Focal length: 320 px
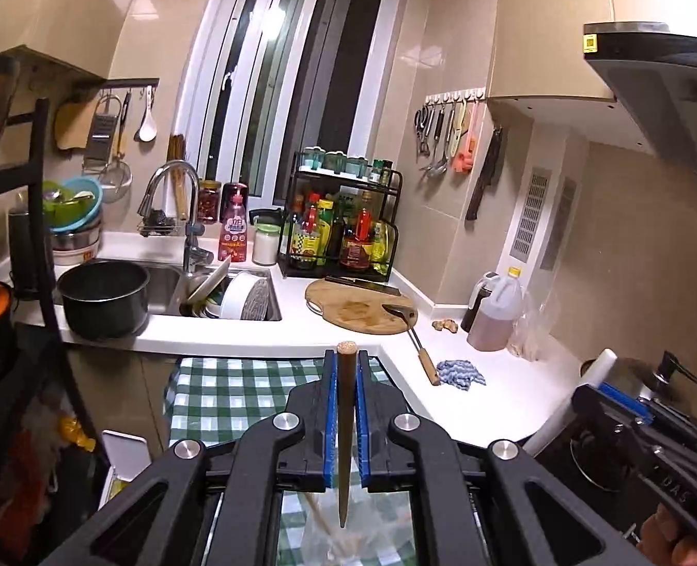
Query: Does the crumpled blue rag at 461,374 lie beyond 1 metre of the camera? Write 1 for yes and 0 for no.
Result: 0
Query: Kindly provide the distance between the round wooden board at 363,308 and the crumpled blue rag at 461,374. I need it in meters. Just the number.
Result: 0.352
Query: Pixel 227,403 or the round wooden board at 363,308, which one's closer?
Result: pixel 227,403
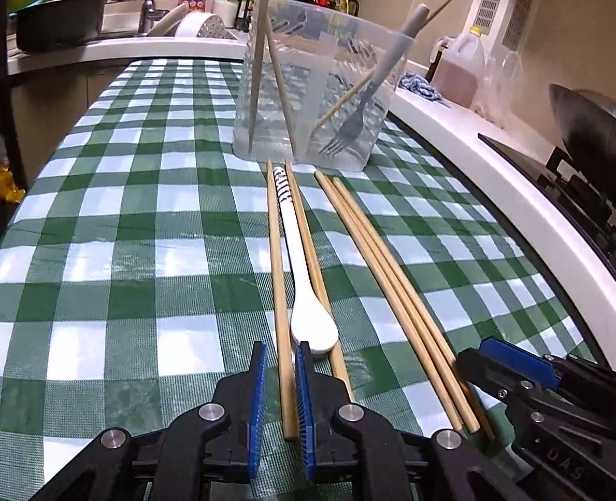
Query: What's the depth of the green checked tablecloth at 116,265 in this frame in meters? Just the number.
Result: 0.158
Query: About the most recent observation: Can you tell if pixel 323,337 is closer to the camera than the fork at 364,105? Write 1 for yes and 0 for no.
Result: 1
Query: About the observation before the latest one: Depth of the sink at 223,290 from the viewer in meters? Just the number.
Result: 0.870
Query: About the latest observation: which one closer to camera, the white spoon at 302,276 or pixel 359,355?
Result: pixel 359,355
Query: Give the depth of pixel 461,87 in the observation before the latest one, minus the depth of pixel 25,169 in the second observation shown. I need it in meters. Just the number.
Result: 0.245
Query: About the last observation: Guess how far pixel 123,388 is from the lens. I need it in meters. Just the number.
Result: 0.112
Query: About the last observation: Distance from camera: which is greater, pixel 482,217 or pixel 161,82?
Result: pixel 161,82
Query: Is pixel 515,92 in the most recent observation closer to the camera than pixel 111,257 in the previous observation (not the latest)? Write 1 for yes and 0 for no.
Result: 1
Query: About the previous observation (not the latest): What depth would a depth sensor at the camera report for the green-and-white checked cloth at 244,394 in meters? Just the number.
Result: 0.592
